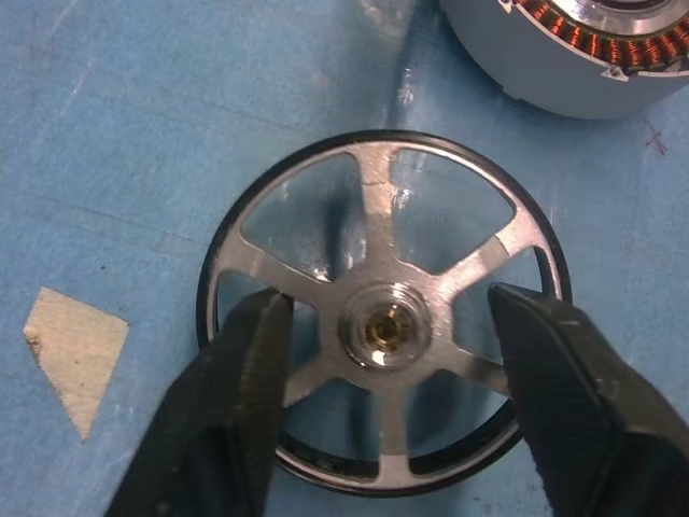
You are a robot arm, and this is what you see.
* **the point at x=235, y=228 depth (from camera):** 9.8 cm.
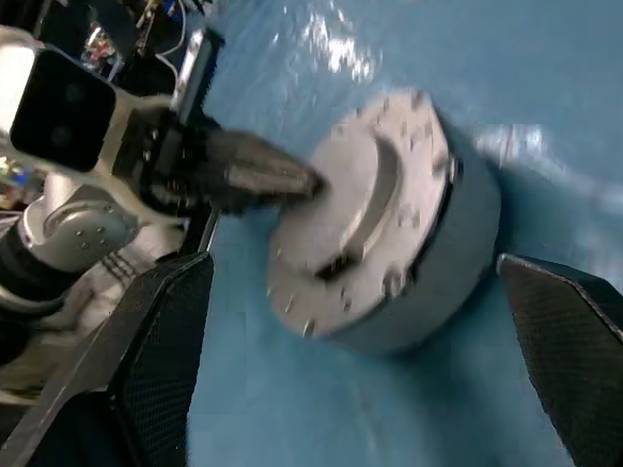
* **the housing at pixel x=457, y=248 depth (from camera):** 12.3 cm.
